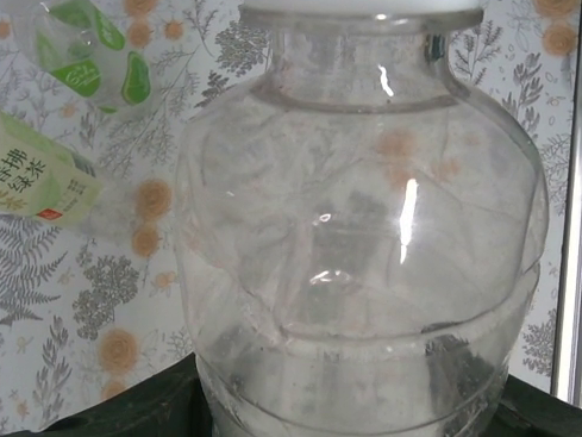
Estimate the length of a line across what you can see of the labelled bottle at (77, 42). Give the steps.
Real span ≈ 6.6 cm
Edges: (46, 72), (105, 16)
Span in pixels = sqrt((105 - 46)^2 + (72 - 16)^2) = 81 px
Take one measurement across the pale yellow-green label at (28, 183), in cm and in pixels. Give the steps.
Real span ≈ 5.8 cm
Edges: (12, 212), (53, 141)
Span in pixels = sqrt((53 - 12)^2 + (212 - 141)^2) = 82 px
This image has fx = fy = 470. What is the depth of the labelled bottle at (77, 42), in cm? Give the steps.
Depth = focal length * real span / span in pixels = 470 * 6.6 / 81 = 38.3 cm
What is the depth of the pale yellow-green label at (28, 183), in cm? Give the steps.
Depth = focal length * real span / span in pixels = 470 * 5.8 / 82 = 33.2 cm
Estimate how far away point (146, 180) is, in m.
0.450
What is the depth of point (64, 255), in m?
0.454
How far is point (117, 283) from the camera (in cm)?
44.1
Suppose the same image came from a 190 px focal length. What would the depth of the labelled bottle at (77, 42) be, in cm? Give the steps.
Depth = focal length * real span / span in pixels = 190 * 6.6 / 81 = 15.5 cm
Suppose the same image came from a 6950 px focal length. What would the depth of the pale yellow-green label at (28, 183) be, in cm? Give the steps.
Depth = focal length * real span / span in pixels = 6950 * 5.8 / 82 = 491.6 cm
